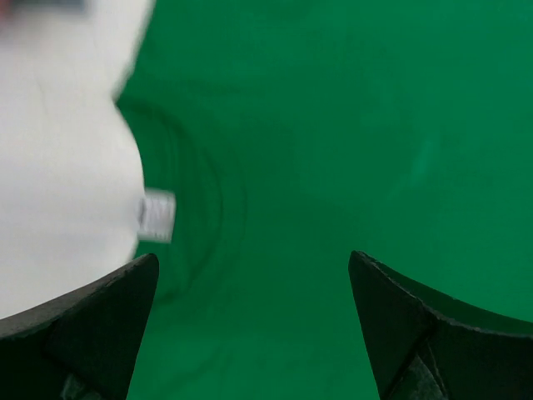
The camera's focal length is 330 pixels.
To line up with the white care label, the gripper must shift left.
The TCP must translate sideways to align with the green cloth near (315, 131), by 4.6 cm to the right.
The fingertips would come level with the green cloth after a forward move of 14.6 cm.
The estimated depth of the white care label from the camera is 25.6 cm.
